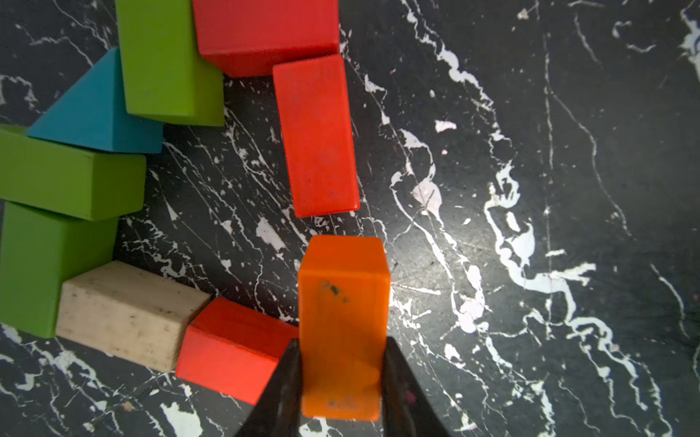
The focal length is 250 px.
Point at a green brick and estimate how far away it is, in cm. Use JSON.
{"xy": [86, 184], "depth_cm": 10.6}
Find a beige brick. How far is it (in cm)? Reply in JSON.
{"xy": [127, 311], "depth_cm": 11.9}
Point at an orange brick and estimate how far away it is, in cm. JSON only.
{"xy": [343, 272], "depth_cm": 7.6}
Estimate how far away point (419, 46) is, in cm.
12.1
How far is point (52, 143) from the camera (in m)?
0.103
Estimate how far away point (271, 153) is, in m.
0.131
